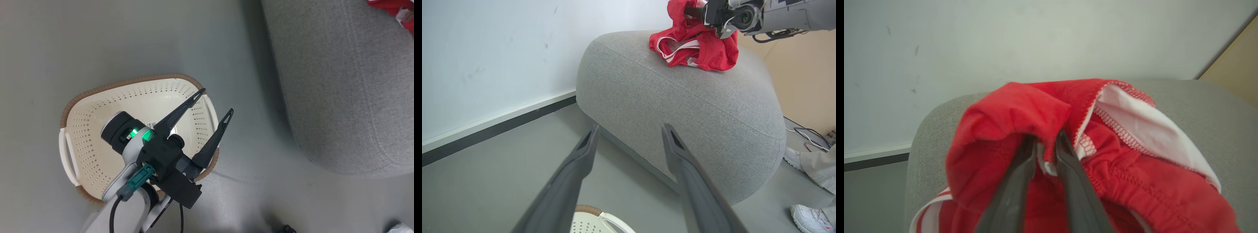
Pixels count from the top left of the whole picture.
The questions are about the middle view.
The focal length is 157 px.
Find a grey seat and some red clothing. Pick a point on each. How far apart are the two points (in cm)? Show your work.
Grey seat: pixel (681, 107), depth: about 32.6 cm
Red clothing: pixel (700, 48), depth: about 32.1 cm
Offset across the image: about 12.8 cm
Depth offset = 32.6 - 32.1 = 0.5 cm
Total distance = sqrt(offset across the image^2 + depth offset^2) = sqrt(12.8^2 + 0.5^2) = 12.8 cm
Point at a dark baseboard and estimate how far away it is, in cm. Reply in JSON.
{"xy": [503, 126], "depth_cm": 46.6}
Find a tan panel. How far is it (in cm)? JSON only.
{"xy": [793, 80], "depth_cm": 108.3}
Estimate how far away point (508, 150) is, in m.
0.440
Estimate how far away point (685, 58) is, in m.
0.345
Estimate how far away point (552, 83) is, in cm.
53.8
